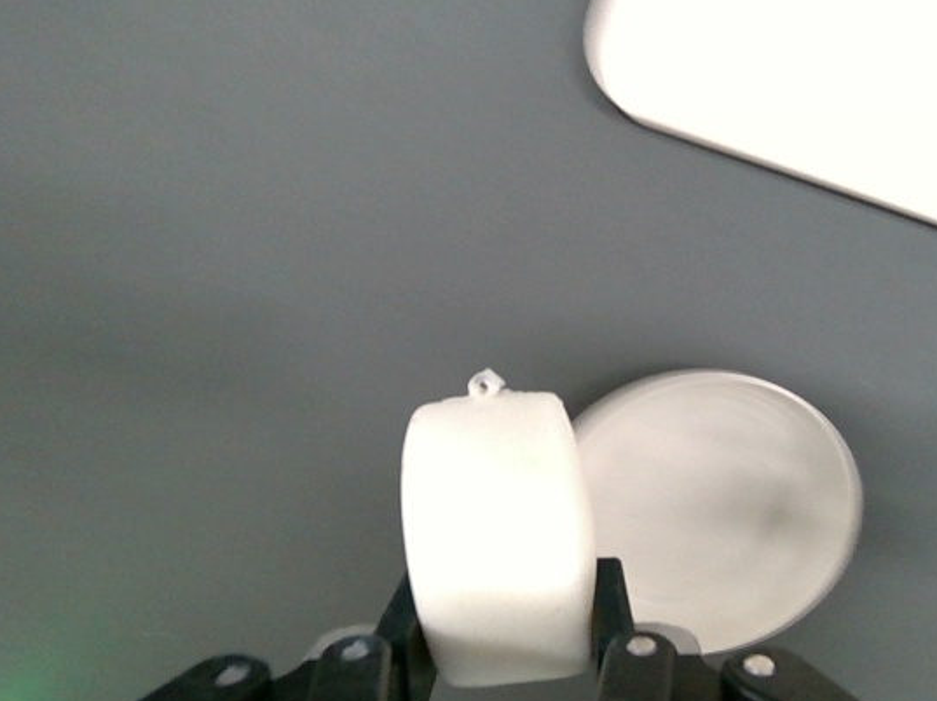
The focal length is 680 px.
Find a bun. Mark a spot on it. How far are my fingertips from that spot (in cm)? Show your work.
Where the fingertips would meet: at (517, 625), depth ≈ 16.4 cm
Bun: at (498, 532), depth ≈ 13.3 cm
Forward = object depth − fingertip depth = 13.3 − 16.4 = -3.1 cm
Right of the fingertips ≈ -0.2 cm
Down from the fingertips ≈ -3.0 cm
Straight-line distance = √(forward² + right² + down²) = √((-3.1)² + (-0.2)² + (-3.0)²) = 4.3 cm
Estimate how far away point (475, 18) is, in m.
0.345
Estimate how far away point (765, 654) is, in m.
0.111
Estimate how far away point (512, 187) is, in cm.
37.2
